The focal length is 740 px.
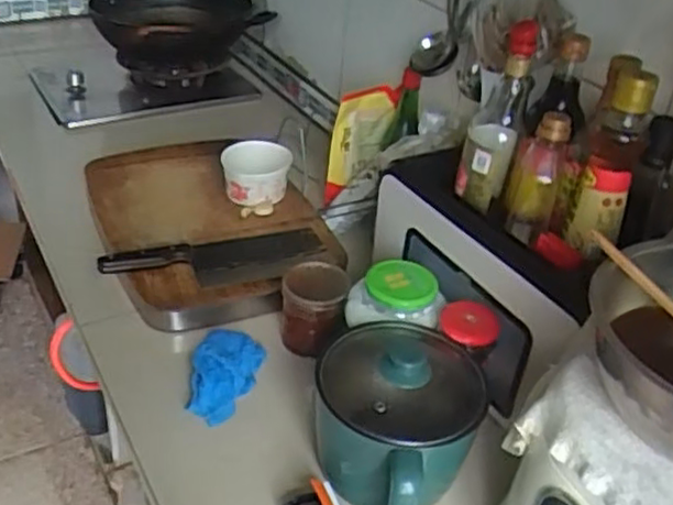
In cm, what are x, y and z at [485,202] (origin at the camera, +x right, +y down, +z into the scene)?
(17.3, -5.8, 86.6)

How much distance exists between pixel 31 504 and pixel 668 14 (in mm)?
1491

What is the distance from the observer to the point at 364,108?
115.4 centimetres

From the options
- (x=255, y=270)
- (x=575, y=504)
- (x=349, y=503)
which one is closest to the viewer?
(x=575, y=504)

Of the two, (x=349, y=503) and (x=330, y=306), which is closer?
(x=349, y=503)

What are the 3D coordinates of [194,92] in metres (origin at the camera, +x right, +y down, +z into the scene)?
(-0.295, -0.331, 1.522)

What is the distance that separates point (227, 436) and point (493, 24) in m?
0.551

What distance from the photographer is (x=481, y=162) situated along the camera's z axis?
33.11 inches

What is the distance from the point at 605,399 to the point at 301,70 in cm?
108.7

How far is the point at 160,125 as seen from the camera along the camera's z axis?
55.76 inches

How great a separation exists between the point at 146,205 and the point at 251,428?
44.9 cm

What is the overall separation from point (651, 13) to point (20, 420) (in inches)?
61.54

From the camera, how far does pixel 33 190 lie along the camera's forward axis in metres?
1.461

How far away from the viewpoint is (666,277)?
0.643 meters

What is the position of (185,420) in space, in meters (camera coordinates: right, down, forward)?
(-0.172, 0.191, 0.840)

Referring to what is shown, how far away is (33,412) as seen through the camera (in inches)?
69.01

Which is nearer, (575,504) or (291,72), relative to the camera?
(575,504)

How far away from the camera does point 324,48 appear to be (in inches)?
60.47

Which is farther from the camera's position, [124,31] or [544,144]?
[124,31]

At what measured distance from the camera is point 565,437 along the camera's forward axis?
0.569 meters

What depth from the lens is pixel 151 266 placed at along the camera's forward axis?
3.166ft

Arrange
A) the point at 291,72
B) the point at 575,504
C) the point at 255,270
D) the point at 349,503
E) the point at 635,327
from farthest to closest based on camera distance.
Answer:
the point at 291,72 > the point at 255,270 > the point at 349,503 > the point at 635,327 > the point at 575,504

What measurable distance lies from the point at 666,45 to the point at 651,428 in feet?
1.544
